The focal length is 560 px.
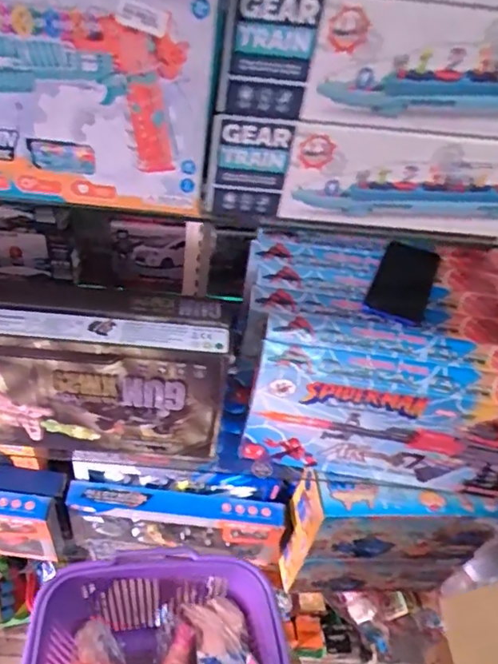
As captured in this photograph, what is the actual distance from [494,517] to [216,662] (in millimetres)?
443

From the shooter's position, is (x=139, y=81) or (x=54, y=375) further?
(x=54, y=375)

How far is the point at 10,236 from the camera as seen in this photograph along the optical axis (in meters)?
0.909

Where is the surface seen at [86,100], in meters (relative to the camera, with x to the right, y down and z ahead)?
(-0.120, -0.166, 0.429)

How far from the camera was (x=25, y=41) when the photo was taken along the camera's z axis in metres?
0.397

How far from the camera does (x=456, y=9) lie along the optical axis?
0.410 metres

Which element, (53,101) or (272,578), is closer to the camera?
(53,101)

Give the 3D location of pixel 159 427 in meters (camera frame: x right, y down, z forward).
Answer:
(-0.117, 0.126, 0.722)

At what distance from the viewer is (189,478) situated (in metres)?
0.886

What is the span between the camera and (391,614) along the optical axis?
4.162 ft

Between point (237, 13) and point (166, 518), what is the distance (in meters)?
0.710

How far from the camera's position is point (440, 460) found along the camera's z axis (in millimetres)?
759

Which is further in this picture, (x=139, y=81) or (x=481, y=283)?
(x=481, y=283)

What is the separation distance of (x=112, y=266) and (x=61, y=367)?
40.0 cm

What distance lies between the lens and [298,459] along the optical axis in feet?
2.576

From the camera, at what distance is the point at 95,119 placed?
17.27 inches

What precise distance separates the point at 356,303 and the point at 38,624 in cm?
55.7

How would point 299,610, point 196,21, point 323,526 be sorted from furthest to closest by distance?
point 299,610, point 323,526, point 196,21

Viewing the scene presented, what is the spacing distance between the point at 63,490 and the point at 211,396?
366 mm

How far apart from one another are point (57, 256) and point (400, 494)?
66.0 centimetres

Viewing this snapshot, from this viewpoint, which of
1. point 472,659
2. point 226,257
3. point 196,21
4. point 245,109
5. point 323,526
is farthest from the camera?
point 226,257

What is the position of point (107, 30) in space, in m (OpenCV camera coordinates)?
(-0.097, -0.201, 0.406)

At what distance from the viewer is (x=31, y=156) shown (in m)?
0.456
